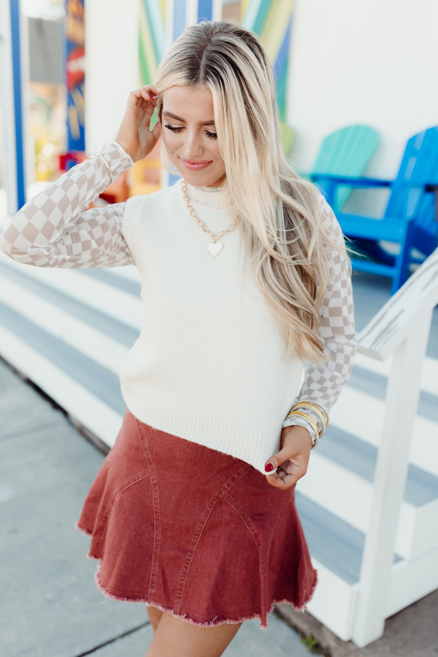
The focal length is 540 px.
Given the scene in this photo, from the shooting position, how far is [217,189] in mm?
1081

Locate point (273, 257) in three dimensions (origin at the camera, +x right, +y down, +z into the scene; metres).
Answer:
(0.10, -0.13, 1.02)

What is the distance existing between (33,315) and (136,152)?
3.13 meters

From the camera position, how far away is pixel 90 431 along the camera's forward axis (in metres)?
3.14

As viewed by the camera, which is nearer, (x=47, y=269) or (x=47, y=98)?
(x=47, y=269)

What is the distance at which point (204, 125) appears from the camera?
0.97m

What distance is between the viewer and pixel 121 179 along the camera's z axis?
15.8ft

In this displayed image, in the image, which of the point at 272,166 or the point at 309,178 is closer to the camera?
the point at 272,166

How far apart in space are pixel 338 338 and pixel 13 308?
375cm

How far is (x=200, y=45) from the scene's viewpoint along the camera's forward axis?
0.97 metres

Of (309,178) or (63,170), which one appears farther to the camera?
(63,170)

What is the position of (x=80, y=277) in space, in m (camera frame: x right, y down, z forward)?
(-0.96, -0.36, 3.76)

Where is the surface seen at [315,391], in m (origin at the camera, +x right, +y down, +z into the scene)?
(0.20, 0.13, 1.15)

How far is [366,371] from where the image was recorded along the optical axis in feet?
7.20

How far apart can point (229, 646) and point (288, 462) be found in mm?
1098

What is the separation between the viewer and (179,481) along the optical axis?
1082 millimetres

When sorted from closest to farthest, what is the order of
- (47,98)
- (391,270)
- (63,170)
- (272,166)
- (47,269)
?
1. (272,166)
2. (391,270)
3. (47,269)
4. (63,170)
5. (47,98)

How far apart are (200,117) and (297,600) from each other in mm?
1035

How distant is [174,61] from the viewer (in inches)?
38.3

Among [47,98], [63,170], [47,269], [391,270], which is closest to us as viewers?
[391,270]

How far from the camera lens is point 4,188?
5977mm

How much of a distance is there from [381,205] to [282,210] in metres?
3.28

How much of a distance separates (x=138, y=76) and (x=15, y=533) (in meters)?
4.97
